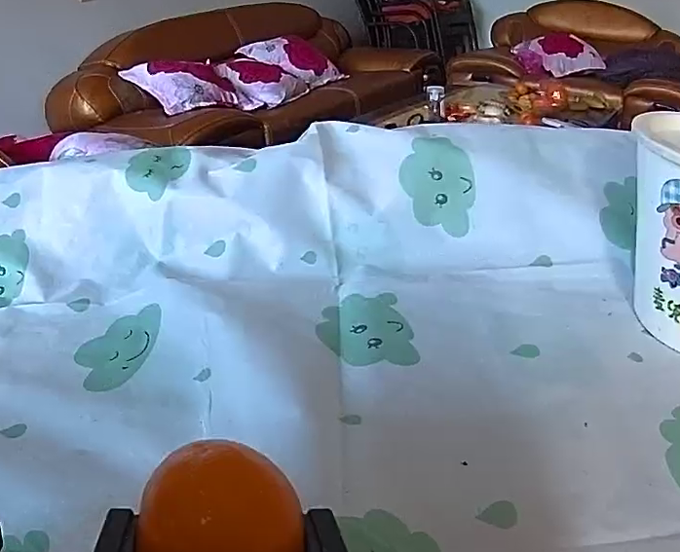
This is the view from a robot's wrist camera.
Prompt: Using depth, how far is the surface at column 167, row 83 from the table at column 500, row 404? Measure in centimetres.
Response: 244.6

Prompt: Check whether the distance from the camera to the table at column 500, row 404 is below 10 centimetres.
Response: No

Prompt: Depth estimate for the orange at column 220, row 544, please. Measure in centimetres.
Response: 9.5

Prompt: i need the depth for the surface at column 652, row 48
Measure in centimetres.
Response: 302.0

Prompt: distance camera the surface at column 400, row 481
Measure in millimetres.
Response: 194

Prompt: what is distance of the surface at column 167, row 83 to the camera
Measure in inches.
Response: 93.7

